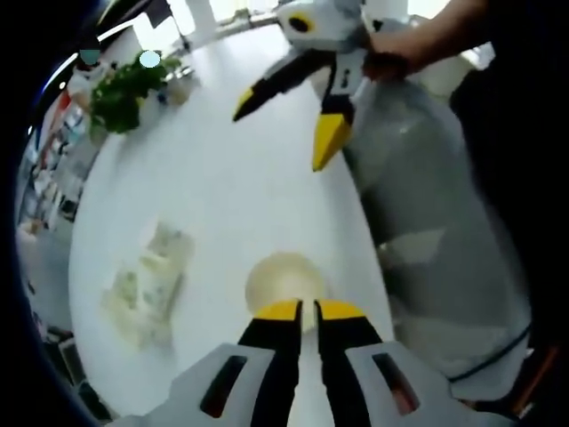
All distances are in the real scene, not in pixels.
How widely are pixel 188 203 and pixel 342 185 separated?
275mm

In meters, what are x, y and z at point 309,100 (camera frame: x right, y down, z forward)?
(0.012, -0.274, 0.375)

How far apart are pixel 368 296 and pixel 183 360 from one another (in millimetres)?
314

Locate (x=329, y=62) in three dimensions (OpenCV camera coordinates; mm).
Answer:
(29, -184, 165)

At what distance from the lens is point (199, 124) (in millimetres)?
391

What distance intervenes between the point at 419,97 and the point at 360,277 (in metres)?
0.249

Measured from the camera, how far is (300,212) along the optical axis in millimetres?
275

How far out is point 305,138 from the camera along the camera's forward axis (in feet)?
1.074

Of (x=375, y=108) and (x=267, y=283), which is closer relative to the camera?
(x=267, y=283)

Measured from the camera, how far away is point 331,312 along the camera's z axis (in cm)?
9.0

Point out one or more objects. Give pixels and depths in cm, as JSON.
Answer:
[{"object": "paper cup", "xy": [281, 277], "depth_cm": 16.2}]

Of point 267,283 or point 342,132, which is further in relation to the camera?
point 267,283

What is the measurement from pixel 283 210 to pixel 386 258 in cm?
16.5

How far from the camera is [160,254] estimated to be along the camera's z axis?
0.693 feet

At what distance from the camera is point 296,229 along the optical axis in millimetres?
265

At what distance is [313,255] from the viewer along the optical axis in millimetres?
250

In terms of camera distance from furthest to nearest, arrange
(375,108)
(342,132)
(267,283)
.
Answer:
(375,108) > (267,283) > (342,132)

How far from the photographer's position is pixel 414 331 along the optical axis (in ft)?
0.606
